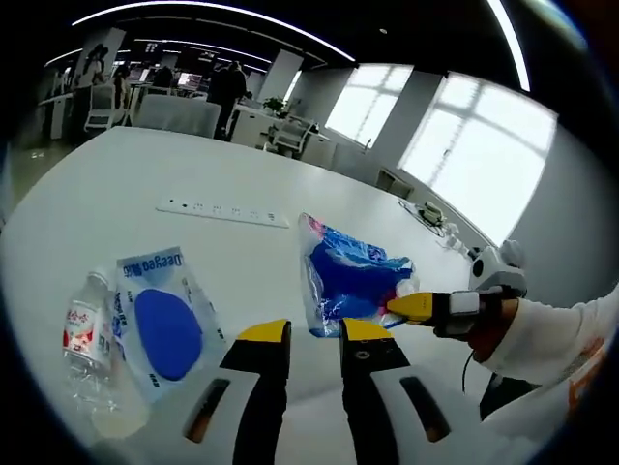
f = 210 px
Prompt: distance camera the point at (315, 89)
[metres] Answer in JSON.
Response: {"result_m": 4.54}

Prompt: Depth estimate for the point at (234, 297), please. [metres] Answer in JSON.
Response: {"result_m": 0.25}

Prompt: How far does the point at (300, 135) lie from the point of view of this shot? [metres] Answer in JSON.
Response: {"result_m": 3.07}

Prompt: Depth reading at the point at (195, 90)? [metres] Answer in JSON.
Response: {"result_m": 2.17}

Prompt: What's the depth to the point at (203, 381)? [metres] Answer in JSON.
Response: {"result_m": 0.05}

